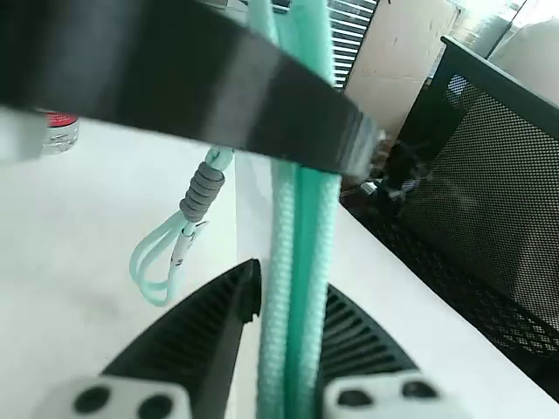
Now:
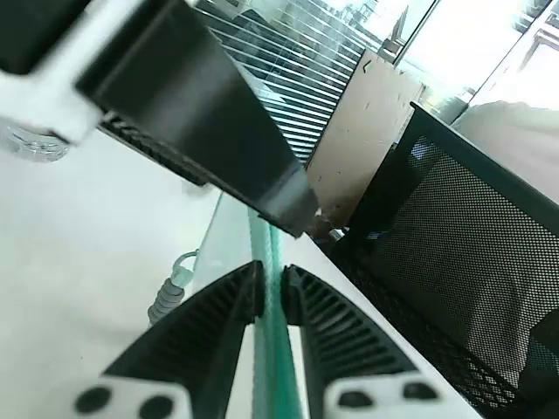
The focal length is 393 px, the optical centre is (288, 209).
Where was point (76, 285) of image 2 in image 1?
[97, 281]
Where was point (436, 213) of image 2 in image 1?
[477, 157]
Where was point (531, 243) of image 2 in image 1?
out of view
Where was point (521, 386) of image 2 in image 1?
out of view
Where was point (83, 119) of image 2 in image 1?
moved
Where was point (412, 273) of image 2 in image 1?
[451, 224]
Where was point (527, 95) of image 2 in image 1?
out of view
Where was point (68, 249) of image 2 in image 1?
[87, 244]
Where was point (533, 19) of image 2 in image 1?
out of view
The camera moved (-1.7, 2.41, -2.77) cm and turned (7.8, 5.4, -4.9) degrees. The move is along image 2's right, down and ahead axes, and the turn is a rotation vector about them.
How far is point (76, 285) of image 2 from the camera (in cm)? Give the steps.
In image 1: (97, 281)
Lens distortion: small
Corrected for the turn = (97, 281) rotated by (-7.8, -5.4, 4.9) degrees = (33, 324)
Disparity in x = 33 - 76 = -43 px
Pixels from centre = 33 - 288 = -255 px
Depth = (focal length * move right - pixels from centre * move ahead) / disparity = (393 * (-1.7) - (-255) * (-2.77)) / (-43) = (-668.1 - 706.35) / (-43) = -1374.45 / (-43) = 32.0 cm
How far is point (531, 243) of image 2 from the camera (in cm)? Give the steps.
In image 1: out of view, so can't triangulate
Estimated depth: about 58.2 cm
